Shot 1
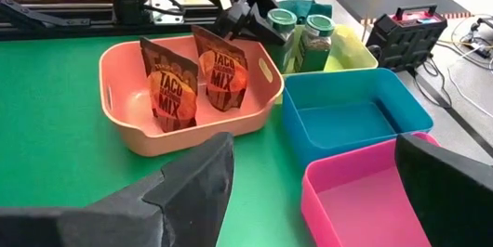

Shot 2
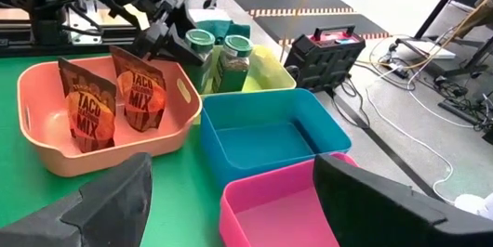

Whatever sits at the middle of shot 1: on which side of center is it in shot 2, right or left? left
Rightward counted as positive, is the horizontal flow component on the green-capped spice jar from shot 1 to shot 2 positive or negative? negative
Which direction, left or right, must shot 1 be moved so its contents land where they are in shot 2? left
